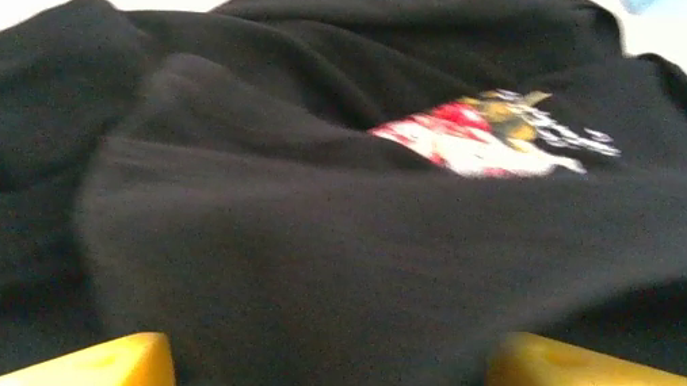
How much more forward travel do the fingers need to be level with the t-shirt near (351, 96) in cm? 21.6 cm
Left or right: which way must the jaws travel to line up with the t-shirt? right
